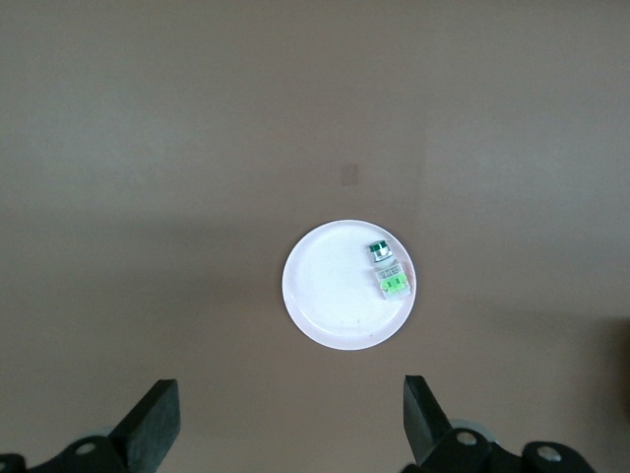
**Along the viewing direction, how far away is the spot at pixel column 555, row 123?**
49.9 cm

**Please report the distance between the lens and the spot at pixel column 542, row 439.**
55.7 cm

**What is the distance between the camera and the spot at pixel column 91, row 378?**
58.2 cm

